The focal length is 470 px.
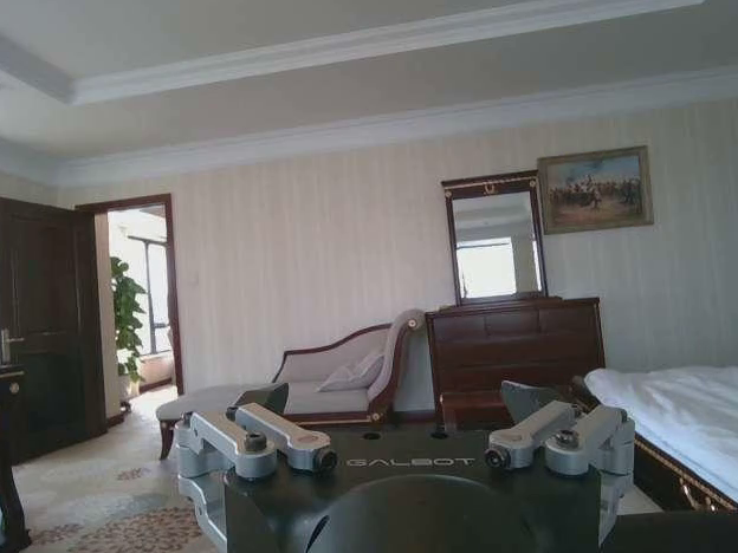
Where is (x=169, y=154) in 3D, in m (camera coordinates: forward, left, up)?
(3.957, 1.684, 1.035)

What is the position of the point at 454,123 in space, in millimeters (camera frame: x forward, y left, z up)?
(3706, -678, 1211)

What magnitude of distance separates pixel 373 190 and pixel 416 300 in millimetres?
950

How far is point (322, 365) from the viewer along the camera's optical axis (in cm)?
354.9

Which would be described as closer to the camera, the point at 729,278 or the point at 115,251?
the point at 729,278

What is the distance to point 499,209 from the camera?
11.896 feet

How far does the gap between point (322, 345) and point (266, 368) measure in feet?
1.623

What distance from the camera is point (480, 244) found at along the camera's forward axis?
3.630 m

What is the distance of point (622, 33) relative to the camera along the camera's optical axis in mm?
2873

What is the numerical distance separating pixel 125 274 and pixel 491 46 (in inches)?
145.87

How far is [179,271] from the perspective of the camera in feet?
12.783

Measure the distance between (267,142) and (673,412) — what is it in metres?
3.449

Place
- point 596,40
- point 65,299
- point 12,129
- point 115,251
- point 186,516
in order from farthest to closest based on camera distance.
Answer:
point 115,251
point 65,299
point 12,129
point 596,40
point 186,516

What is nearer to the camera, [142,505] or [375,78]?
[142,505]

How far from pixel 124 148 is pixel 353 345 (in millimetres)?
2463

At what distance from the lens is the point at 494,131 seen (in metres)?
3.695

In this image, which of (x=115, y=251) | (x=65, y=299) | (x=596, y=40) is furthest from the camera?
(x=115, y=251)

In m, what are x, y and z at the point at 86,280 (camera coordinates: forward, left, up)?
(3.900, 2.365, -0.035)

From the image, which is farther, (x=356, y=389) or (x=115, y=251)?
(x=115, y=251)

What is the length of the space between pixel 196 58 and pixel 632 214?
3.232 metres

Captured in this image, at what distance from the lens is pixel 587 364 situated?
3.055m

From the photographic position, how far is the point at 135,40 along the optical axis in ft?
8.648

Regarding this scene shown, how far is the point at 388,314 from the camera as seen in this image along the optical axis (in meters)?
3.694
